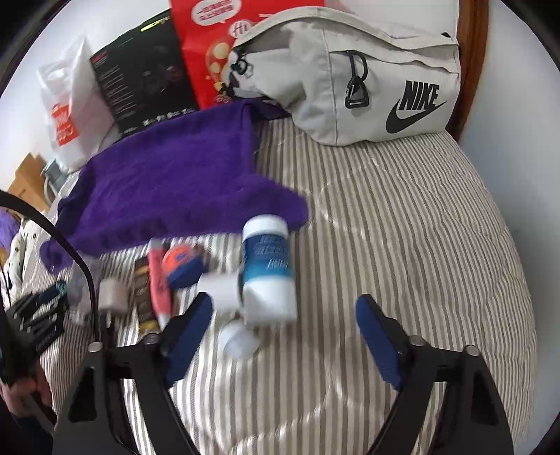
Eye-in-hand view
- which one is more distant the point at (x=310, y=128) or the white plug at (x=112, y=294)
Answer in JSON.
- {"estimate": "point at (x=310, y=128)"}
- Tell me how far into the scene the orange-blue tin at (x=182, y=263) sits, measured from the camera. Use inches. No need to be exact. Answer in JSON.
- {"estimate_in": 6}
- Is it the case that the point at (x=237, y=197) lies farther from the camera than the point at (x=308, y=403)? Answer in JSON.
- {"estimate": true}
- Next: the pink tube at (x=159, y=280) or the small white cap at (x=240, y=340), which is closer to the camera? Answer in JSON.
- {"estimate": "small white cap"}
